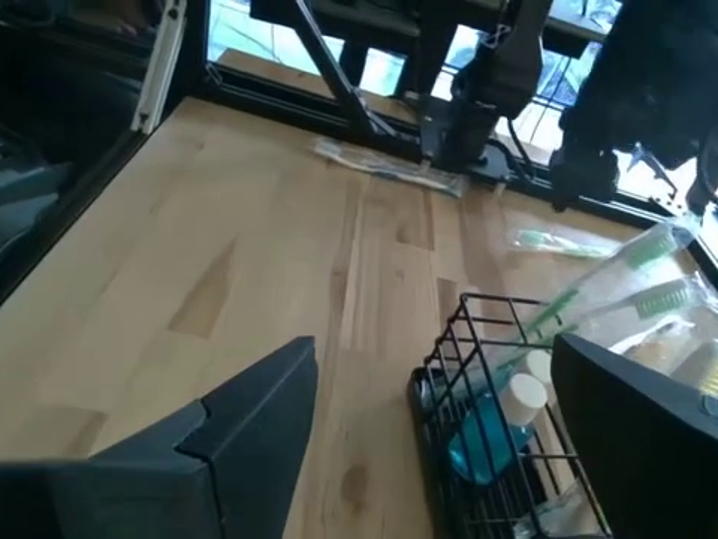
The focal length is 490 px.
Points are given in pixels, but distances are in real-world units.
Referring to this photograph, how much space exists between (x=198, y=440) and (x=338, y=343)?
328 millimetres

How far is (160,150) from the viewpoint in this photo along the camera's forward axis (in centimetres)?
51.6

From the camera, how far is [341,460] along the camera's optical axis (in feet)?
1.04

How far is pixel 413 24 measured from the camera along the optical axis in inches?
35.42

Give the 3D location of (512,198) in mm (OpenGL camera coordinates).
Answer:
(208, 96, -642)

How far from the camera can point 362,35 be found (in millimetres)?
895

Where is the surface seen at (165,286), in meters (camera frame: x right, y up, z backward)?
(-0.148, -0.013, -0.386)

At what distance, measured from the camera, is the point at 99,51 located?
2.012 ft

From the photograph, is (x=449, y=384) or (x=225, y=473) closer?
(x=225, y=473)

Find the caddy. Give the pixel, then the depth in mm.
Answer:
(497, 404), 260 mm

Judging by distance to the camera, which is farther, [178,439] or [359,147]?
[359,147]

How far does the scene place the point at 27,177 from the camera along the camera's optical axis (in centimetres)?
119.9

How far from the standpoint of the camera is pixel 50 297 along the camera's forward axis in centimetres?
35.4

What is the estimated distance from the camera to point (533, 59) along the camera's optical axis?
0.54 meters

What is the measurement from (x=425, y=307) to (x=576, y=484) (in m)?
0.21

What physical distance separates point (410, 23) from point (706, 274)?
661mm

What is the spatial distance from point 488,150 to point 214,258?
420 millimetres

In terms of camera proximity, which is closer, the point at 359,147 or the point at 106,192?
the point at 106,192
